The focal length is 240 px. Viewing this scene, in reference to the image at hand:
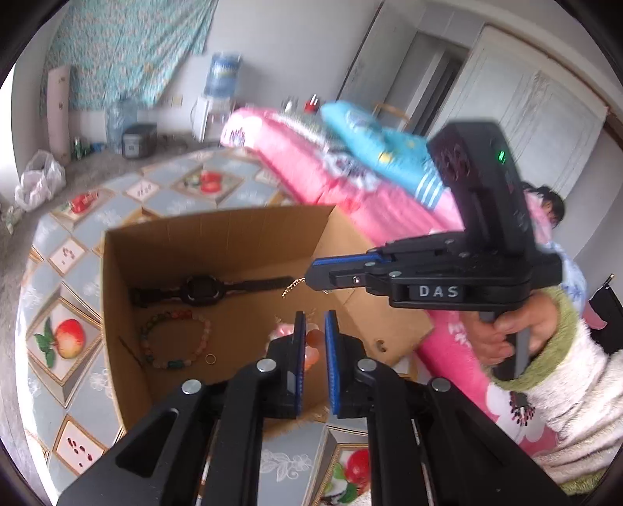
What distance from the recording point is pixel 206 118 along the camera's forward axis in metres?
1.499

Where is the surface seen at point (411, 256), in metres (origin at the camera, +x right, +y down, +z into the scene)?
(0.073, -0.004, 0.166)

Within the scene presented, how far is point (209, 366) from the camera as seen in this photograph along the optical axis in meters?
0.232

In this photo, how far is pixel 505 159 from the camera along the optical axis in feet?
0.244

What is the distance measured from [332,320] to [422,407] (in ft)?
0.189

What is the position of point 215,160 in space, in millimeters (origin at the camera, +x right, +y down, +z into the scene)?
(-242, -253, 526)

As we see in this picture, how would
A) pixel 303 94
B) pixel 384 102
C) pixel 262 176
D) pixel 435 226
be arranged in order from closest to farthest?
1. pixel 262 176
2. pixel 435 226
3. pixel 303 94
4. pixel 384 102

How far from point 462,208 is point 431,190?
0.590m

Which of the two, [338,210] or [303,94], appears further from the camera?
[303,94]

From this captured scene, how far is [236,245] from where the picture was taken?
0.965 feet

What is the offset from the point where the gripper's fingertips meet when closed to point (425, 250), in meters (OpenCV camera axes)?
(0.083, -0.044, 0.031)

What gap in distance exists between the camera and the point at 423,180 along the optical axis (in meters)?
0.641

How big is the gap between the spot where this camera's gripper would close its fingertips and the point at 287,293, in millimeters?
211

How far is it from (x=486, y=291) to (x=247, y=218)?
250 millimetres

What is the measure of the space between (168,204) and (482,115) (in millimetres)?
2893

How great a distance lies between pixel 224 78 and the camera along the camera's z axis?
1.305m

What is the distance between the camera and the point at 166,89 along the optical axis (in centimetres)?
123.8

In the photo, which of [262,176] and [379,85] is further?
[379,85]

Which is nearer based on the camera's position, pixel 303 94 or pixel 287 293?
pixel 287 293

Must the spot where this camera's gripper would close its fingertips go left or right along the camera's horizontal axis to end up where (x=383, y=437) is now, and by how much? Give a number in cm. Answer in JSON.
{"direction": "right", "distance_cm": 1.9}

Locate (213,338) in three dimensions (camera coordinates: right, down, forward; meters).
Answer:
(-0.117, 0.090, 0.257)

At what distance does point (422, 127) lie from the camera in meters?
2.508

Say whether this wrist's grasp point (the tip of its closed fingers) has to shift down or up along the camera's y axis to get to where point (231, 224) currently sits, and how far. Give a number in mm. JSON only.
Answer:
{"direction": "up", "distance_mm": 79}

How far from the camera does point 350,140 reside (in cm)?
73.2

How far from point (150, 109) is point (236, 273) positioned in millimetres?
1930

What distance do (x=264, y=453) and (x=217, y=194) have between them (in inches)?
17.45

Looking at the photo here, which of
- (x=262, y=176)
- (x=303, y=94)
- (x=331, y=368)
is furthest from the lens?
(x=303, y=94)
